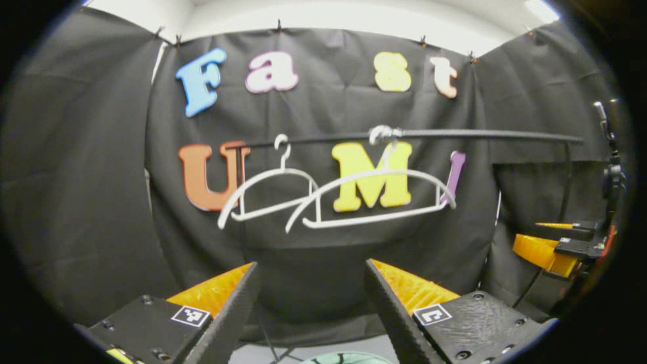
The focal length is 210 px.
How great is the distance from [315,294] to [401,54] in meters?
1.195

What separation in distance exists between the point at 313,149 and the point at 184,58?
0.739 m

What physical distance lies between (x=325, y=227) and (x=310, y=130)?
387 mm

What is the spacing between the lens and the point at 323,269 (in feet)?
2.409

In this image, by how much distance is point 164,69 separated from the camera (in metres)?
0.573

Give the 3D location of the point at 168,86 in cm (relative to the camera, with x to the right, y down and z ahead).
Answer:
(-62.5, -43.4, 59.1)

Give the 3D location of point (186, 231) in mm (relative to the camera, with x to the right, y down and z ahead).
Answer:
(-511, 216, 648)

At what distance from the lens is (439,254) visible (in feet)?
2.399

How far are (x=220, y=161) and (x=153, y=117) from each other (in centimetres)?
37.2

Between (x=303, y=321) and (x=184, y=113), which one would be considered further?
(x=303, y=321)

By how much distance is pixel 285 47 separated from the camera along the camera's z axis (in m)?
0.649

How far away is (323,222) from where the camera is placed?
0.723 meters

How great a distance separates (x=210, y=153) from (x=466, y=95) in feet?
3.531

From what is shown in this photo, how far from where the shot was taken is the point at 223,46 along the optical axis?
0.614m

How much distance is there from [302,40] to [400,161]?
661mm

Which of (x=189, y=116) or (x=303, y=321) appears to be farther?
(x=303, y=321)

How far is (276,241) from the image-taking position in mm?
701

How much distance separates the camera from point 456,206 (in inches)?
28.84

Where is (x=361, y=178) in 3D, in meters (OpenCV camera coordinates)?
(0.134, -0.012, 0.723)

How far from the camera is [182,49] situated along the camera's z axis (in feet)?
1.912
